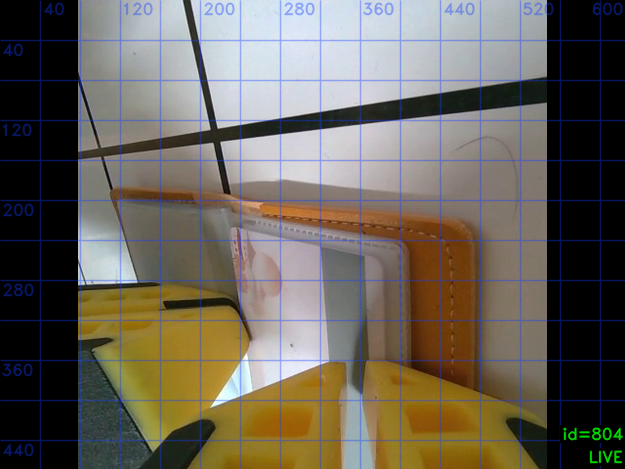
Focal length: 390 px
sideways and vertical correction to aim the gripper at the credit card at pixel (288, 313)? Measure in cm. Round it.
2 centimetres to the left, 1 centimetre up
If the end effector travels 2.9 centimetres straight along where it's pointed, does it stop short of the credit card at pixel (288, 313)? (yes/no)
No
